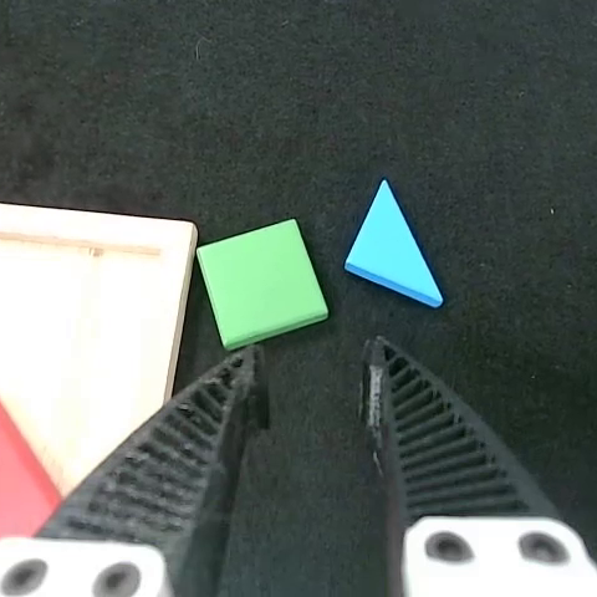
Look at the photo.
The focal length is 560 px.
If a person looks straight into the lens, is the green square at column 265, row 295 on their left side relative to the blue triangle at column 384, row 255?
no

After a horizontal flip of the image, would the green square at column 265, row 295 sit on the right side of the blue triangle at column 384, row 255?
yes

